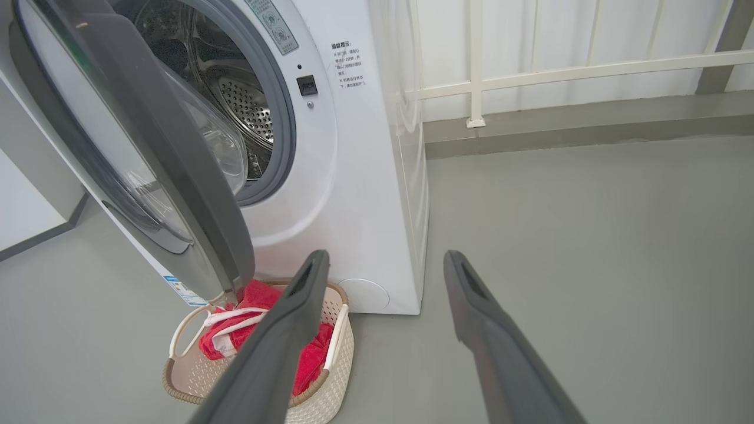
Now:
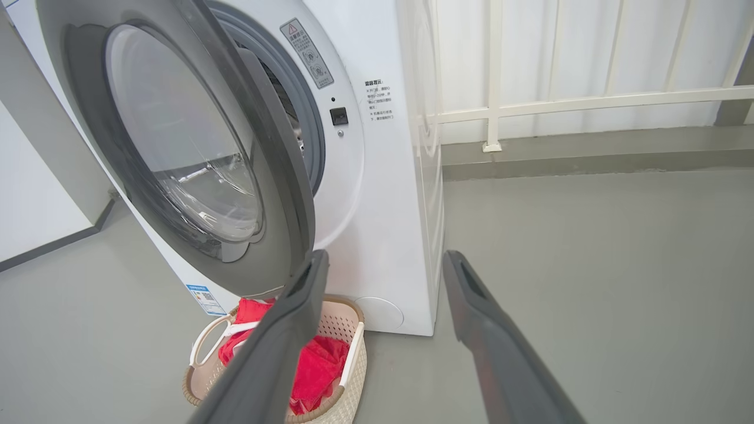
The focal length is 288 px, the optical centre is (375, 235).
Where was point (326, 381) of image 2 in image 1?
[312, 366]
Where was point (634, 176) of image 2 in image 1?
[617, 147]
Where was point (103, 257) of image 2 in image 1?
[79, 253]
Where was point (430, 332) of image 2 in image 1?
[416, 311]
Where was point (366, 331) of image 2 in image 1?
[351, 313]
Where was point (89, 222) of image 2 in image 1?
[63, 219]
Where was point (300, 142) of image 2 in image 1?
[269, 119]
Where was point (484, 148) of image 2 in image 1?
[468, 124]
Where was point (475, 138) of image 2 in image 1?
[458, 114]
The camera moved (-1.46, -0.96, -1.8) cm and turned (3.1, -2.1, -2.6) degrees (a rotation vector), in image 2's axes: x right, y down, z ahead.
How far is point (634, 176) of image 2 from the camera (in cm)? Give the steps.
Same point in image 1: (617, 147)
Lens distortion: too large to triangulate
Estimated depth ≈ 99.2 cm
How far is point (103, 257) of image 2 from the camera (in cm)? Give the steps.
Same point in image 1: (79, 253)
Lens distortion: too large to triangulate
Estimated depth ≈ 126.6 cm
